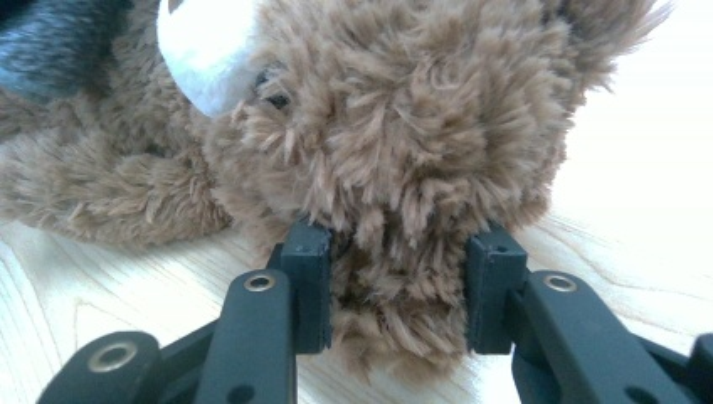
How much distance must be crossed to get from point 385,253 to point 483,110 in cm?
3.7

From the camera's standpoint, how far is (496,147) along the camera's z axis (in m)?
0.078

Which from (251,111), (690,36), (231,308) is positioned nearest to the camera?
(231,308)

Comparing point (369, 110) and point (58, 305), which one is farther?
point (58, 305)

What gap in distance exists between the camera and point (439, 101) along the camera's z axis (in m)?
0.074

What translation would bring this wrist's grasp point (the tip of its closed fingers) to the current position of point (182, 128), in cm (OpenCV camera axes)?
(-7.9, -3.6, 3.5)

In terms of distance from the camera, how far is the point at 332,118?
79mm

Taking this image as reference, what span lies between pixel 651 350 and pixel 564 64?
58 mm

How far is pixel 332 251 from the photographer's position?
3.33 inches

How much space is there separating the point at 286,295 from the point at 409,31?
57 mm

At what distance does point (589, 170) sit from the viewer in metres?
0.162

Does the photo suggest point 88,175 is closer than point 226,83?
No

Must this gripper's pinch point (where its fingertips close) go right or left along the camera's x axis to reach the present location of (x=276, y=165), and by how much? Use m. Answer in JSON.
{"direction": "left", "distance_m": 0.027}

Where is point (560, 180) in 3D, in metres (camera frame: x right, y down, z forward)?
(0.091, -0.009, 0.161)

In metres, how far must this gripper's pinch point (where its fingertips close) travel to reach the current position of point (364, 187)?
0.036

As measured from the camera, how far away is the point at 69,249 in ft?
0.614

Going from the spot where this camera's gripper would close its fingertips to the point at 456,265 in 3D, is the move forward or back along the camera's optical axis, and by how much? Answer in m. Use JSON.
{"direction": "back", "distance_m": 0.030}

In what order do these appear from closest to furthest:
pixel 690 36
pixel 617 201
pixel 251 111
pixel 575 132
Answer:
pixel 251 111
pixel 617 201
pixel 575 132
pixel 690 36

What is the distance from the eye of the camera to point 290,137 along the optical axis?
80 mm

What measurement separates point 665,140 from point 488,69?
14.7cm

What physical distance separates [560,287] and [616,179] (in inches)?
4.51

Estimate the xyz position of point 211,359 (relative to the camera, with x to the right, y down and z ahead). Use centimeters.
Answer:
(-2.1, 2.3, 5.2)

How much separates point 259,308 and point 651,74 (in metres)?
0.246

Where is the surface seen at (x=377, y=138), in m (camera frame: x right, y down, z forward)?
(0.005, -0.013, 0.076)

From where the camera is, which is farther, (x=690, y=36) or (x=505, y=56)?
(x=690, y=36)

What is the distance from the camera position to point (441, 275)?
0.081 m

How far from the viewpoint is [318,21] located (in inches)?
3.01
